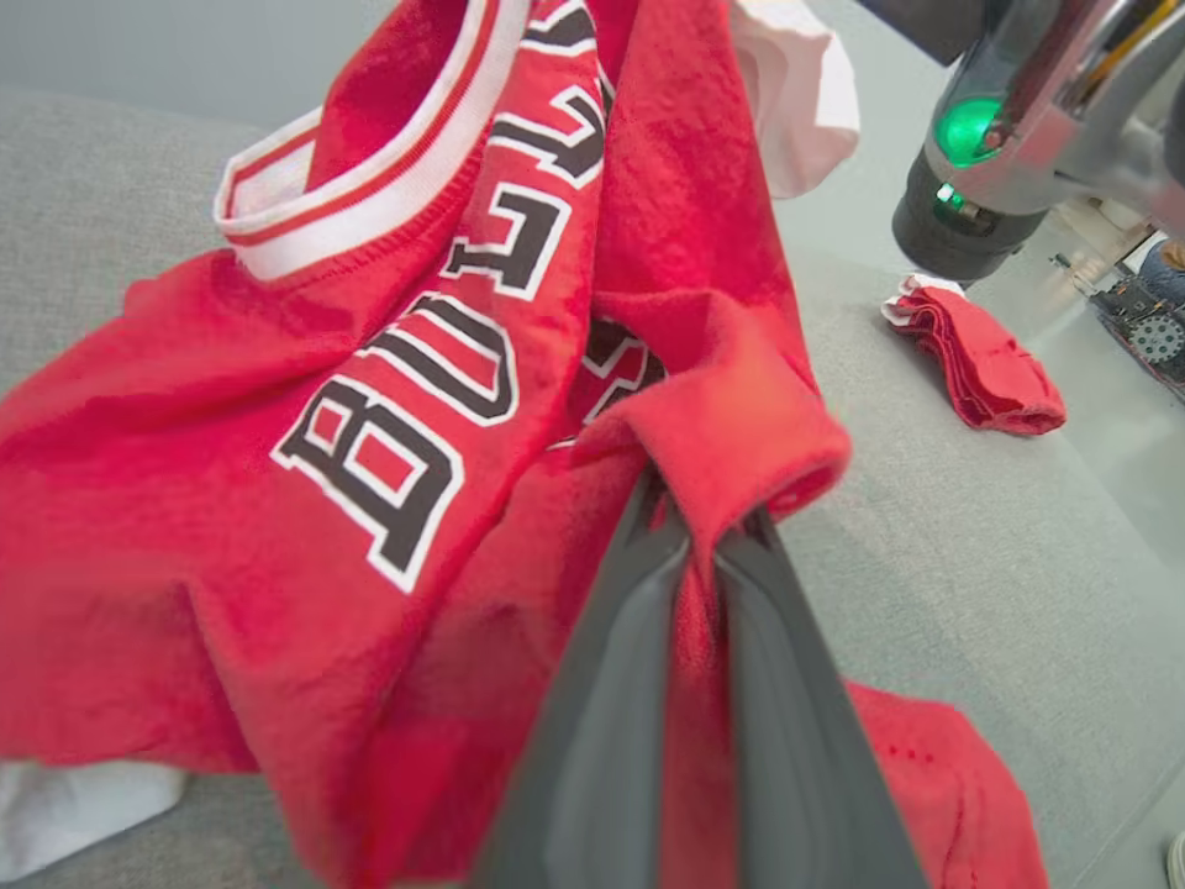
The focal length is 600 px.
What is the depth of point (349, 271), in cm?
15.7
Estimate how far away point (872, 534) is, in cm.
31.4
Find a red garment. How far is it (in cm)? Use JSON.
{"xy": [1004, 393], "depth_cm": 43.9}
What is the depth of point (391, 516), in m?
0.123
